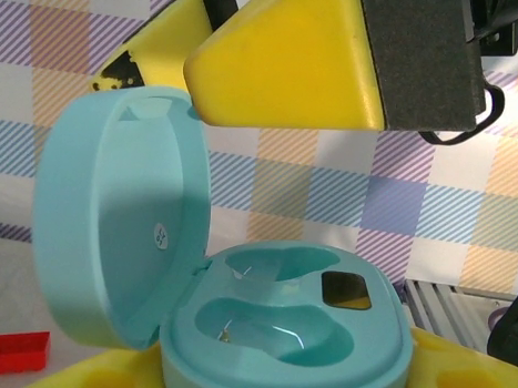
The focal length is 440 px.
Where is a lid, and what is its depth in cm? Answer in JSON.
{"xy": [119, 281], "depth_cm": 7.0}
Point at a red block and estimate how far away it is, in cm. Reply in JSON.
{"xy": [3, 353], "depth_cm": 40.5}
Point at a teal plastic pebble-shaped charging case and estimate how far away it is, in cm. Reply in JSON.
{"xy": [282, 363], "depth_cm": 6.0}
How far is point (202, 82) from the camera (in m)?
0.087
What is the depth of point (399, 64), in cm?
8.6
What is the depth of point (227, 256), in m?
0.093
